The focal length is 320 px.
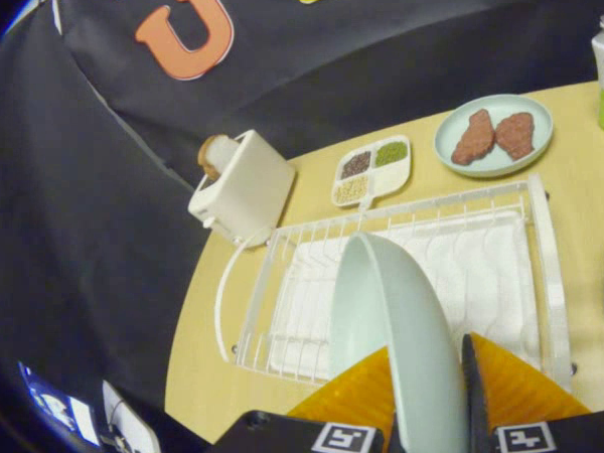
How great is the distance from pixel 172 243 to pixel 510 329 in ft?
3.365

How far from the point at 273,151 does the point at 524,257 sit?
565 mm

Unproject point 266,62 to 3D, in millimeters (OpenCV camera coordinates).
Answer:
(-131, -447, 715)

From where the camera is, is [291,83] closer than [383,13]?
No

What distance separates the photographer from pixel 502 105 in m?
0.485

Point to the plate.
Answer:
[392,295]

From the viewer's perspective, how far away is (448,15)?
0.476m

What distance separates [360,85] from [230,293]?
2.026 feet

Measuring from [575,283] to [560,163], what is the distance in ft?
0.732

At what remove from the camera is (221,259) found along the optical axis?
845 mm

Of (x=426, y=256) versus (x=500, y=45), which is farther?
(x=500, y=45)

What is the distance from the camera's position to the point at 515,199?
0.362 metres

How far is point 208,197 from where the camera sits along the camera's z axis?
0.610 metres

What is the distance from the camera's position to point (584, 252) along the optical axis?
266 mm

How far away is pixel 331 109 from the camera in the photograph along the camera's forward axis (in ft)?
2.570

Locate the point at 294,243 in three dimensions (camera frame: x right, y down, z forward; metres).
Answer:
(-0.015, 0.036, 0.622)

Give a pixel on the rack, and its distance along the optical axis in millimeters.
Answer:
(550,265), 199 millimeters

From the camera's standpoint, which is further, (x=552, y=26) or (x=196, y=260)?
(x=196, y=260)

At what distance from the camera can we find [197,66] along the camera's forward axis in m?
0.766
